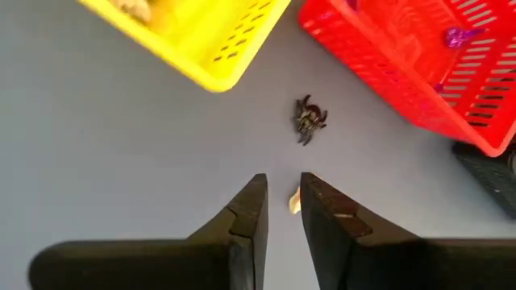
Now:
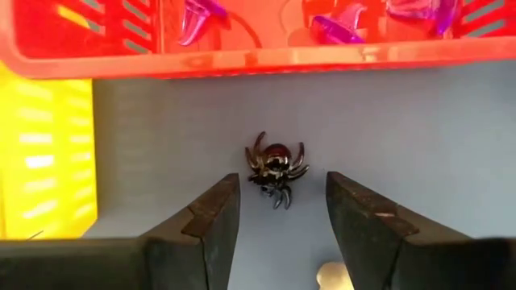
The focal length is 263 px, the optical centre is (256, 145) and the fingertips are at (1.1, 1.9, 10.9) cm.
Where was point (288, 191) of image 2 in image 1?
[309, 136]
